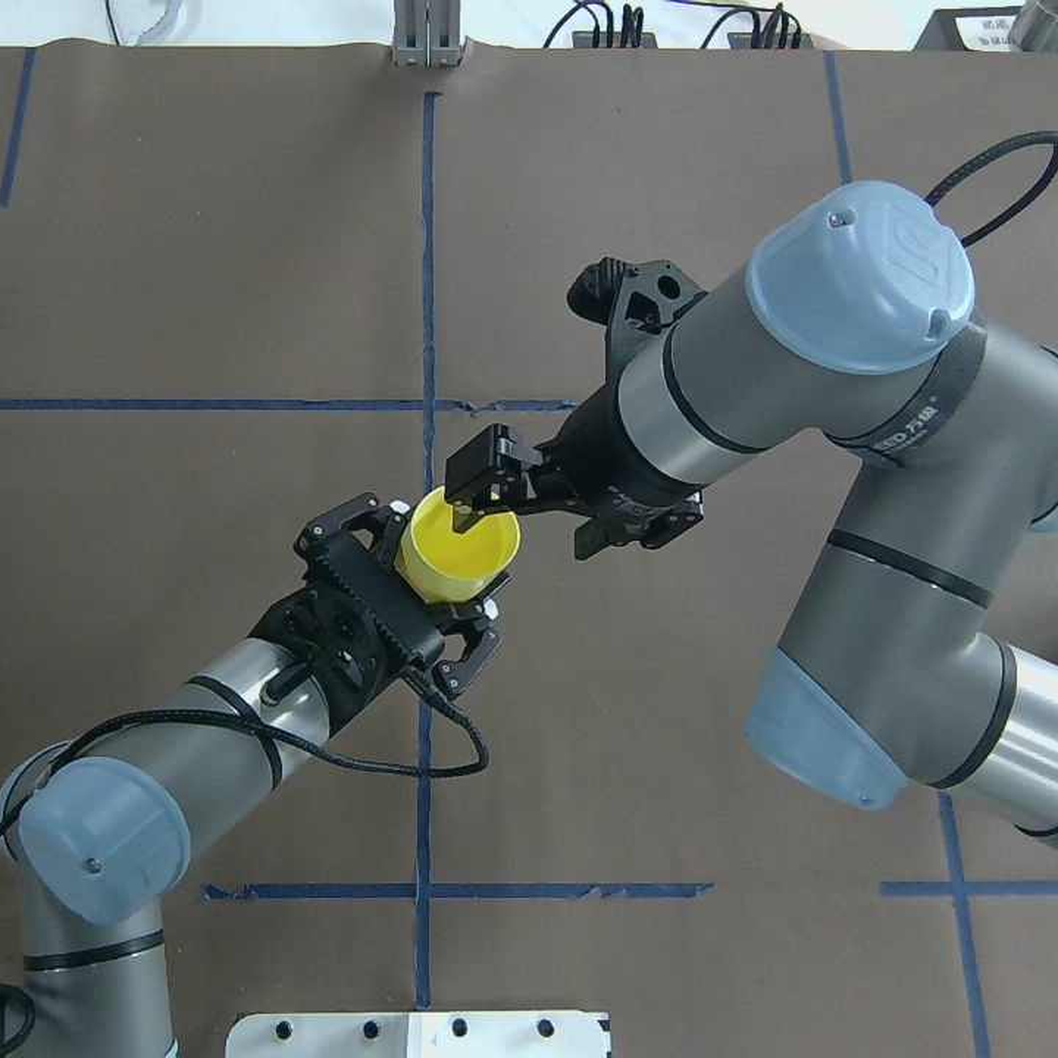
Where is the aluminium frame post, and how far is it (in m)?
(426, 33), 0.992 m
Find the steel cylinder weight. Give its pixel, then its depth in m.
(1039, 25), 1.076 m
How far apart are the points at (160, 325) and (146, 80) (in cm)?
28.4
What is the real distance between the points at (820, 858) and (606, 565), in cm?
27.4
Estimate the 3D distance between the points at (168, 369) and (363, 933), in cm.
49.8
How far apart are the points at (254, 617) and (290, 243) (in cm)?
36.0
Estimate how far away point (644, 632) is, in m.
0.826
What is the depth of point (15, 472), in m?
0.868
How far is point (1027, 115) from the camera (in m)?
1.019
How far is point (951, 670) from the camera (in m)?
0.446
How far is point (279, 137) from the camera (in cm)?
99.5
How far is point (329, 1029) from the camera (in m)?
0.706
